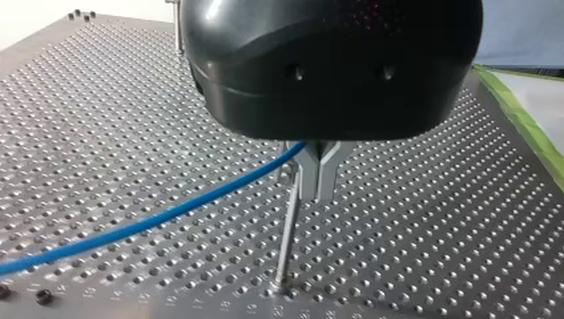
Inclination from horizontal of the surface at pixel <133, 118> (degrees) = 0
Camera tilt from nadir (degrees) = 57
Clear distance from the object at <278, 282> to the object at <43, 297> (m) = 0.16
